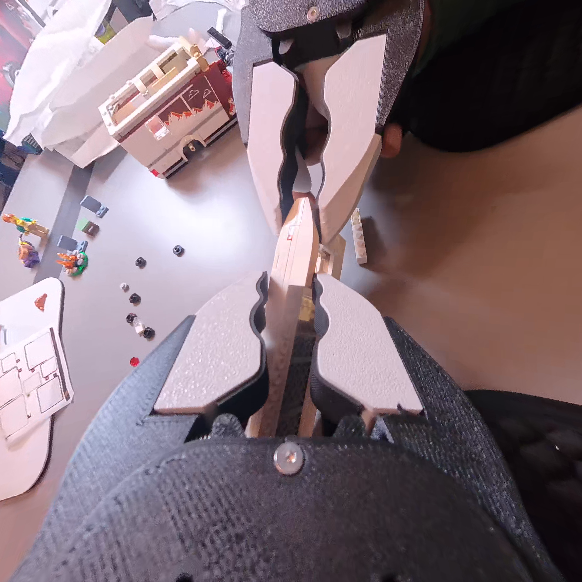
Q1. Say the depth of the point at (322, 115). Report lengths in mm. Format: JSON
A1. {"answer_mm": 157}

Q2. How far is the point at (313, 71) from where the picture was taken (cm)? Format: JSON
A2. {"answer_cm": 13.8}

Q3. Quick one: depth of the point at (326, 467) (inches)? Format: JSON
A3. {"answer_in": 1.9}

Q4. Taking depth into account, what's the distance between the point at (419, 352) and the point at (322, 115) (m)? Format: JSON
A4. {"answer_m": 0.155}

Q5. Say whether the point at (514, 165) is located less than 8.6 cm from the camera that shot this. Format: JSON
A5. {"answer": false}

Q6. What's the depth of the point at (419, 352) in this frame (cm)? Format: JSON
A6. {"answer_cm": 7.9}

